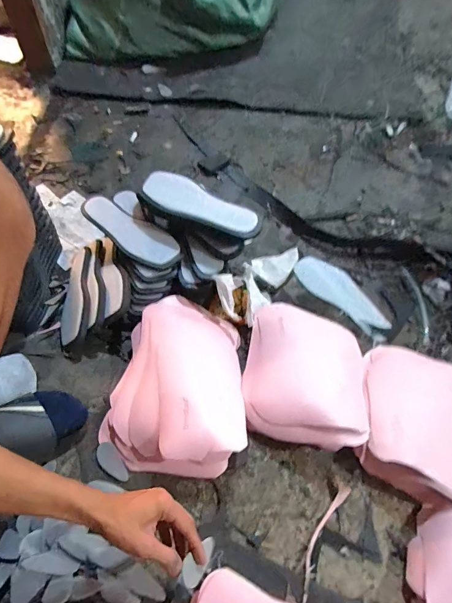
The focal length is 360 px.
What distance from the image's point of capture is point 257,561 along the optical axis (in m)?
0.46

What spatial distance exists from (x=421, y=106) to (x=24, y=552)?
1396mm

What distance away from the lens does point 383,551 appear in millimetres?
494

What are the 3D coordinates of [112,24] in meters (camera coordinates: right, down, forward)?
(-0.387, -0.904, 1.307)

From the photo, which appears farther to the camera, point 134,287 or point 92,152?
point 92,152

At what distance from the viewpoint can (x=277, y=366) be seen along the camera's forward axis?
633mm

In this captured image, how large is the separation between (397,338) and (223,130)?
2.357 feet

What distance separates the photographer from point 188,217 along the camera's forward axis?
0.72 m

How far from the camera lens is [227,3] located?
115.3cm

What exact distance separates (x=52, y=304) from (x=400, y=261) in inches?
29.78

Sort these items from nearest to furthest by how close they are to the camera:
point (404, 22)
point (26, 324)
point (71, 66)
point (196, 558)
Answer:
point (196, 558) → point (26, 324) → point (71, 66) → point (404, 22)

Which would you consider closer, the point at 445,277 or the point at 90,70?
the point at 445,277

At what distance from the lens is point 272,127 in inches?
43.21

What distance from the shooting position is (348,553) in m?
0.48

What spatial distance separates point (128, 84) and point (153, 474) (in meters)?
1.18

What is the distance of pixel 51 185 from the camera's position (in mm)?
956

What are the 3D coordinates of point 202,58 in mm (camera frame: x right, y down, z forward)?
(-87, -749, 1256)

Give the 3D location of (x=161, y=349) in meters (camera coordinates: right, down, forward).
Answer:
(-0.117, 0.088, 0.621)

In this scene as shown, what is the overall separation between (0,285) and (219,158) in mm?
762

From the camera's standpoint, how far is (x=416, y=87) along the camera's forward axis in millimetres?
1199

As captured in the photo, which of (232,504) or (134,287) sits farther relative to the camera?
(134,287)

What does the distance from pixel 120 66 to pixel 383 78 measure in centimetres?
81.3

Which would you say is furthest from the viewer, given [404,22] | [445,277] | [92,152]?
[404,22]
